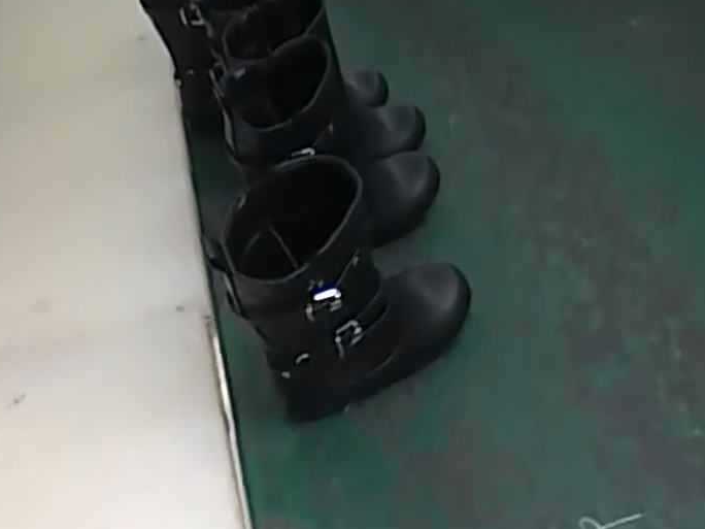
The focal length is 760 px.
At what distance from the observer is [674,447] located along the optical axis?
1.614ft

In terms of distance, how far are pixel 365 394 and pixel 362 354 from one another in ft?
0.139

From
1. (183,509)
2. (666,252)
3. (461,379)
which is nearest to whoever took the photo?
(183,509)

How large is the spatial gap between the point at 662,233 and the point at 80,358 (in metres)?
0.468

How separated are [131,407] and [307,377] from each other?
0.116 metres

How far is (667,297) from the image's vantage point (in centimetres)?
57.8

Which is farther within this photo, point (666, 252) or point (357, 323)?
point (666, 252)

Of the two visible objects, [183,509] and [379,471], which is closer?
[183,509]

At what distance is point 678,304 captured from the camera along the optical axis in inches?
22.52

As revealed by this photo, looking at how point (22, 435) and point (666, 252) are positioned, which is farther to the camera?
point (666, 252)

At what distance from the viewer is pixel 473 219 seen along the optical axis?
0.649 m

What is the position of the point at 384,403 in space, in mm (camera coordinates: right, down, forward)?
(23, 98, 537)

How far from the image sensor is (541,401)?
0.532 m

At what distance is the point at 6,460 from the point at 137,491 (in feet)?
0.305

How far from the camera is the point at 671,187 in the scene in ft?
2.251

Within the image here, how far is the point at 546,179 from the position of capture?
672 mm

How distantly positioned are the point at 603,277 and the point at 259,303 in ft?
1.001

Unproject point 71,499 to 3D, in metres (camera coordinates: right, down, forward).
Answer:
(-0.169, 0.141, 0.455)

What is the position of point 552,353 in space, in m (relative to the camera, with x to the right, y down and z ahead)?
(0.146, 0.065, 0.555)

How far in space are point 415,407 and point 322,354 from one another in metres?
0.088

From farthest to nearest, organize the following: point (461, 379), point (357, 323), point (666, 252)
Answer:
1. point (666, 252)
2. point (461, 379)
3. point (357, 323)

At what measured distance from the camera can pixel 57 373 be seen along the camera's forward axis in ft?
1.703

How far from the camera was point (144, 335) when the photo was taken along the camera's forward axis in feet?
1.742
